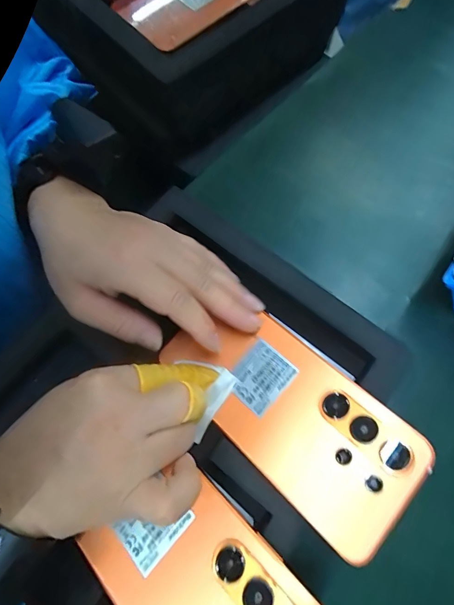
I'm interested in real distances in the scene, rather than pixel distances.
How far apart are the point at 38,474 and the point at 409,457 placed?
0.629 ft

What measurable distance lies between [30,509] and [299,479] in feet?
0.45

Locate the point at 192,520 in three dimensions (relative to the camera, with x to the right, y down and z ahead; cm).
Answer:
(-1.9, 12.5, 20.8)

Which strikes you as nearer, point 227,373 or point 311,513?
point 311,513

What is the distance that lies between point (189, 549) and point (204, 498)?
0.03 metres

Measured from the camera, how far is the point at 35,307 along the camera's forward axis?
0.976 feet

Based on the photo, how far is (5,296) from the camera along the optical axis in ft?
0.84

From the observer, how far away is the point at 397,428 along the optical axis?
20.2cm

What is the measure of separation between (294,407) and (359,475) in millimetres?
50

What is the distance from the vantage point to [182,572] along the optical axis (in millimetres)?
201

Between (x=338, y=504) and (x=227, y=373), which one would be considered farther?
(x=227, y=373)

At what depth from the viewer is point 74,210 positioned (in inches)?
9.09

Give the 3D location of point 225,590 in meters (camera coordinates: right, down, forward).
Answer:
(0.000, 0.151, 0.192)

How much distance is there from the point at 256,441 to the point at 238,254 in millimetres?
128

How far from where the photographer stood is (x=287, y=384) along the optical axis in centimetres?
22.7

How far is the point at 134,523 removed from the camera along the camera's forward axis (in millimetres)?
215

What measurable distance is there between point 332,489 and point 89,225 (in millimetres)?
215

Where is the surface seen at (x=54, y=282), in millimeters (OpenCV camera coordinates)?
(-106, -13, 218)

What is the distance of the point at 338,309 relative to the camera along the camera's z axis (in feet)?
0.79

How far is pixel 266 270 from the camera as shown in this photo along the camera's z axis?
0.25 m
